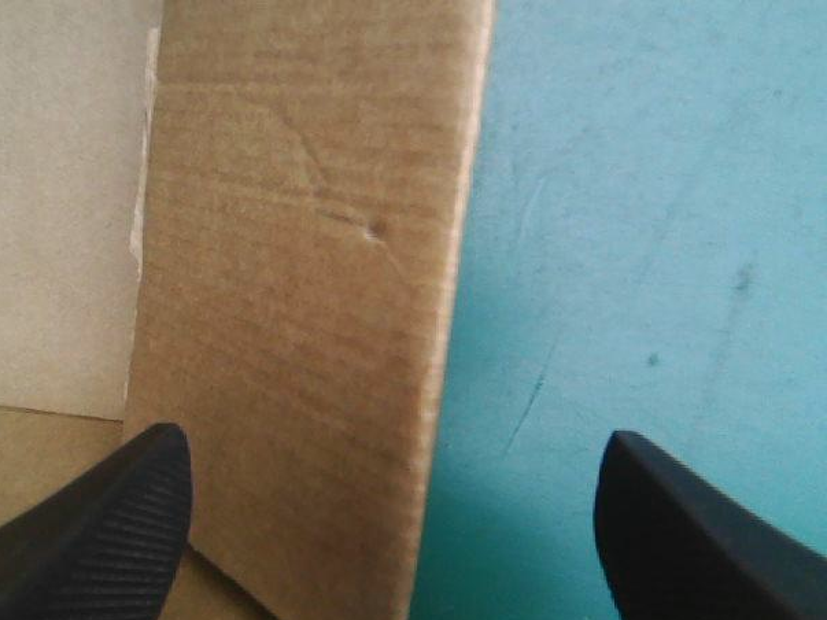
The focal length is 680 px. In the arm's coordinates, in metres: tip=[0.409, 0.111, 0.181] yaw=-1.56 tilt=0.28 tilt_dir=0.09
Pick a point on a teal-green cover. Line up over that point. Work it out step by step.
Teal-green cover: pixel (642, 284)
Going straight down, the gripper lands at: (396, 373)
Gap right in the image ~ 0.075 m
Gap up in the image ~ 0.030 m
Image right, in the arm's axes = (cos(yaw), sin(yaw)) = (cos(-1.56), sin(-1.56)) = (0.011, -1.000)
Image up, in the arm's axes = (-sin(yaw), cos(yaw)) = (1.000, 0.011)
Move = gap right * image right + gap up * image up = 0.075 * (0.011, -1.000) + 0.030 * (1.000, 0.011) = (0.031, -0.075) m
Target = tip + move = (0.409, 0.111) + (0.031, -0.075) = (0.440, 0.036) m
Distance to move = sqrt(0.031**2 + (-0.075)**2) = 0.081 m
Lined up before the move (within 0.02 m)? 0.081 >= 0.02, so no
